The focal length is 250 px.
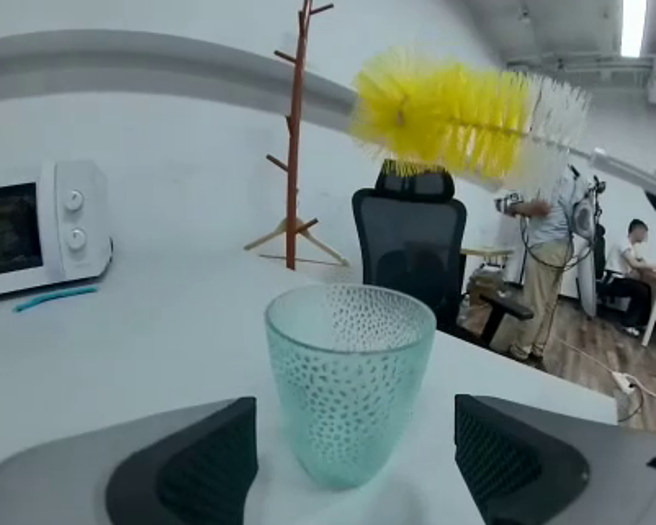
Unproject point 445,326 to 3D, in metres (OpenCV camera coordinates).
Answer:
(0.519, 0.282, 0.993)

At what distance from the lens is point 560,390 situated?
0.510ft

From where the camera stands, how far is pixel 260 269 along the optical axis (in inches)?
23.54

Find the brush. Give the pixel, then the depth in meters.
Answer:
(463, 118), 0.083 meters

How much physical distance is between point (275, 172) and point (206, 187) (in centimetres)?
29.4

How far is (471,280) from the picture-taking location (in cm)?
255.6

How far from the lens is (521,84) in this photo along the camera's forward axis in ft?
0.224

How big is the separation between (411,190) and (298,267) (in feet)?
2.050

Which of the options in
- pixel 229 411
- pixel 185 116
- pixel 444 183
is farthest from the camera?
pixel 444 183

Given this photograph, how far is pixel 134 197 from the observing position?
0.741m

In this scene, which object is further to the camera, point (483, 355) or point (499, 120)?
point (483, 355)

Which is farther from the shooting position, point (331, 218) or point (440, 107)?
point (331, 218)

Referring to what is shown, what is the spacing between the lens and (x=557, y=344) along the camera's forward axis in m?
1.509

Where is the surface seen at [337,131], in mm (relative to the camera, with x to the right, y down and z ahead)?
(39, -663, 1183)

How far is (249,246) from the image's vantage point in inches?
35.10

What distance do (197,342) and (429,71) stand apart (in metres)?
0.304

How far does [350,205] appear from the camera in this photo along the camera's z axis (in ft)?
4.326

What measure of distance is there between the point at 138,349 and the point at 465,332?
3.453 feet
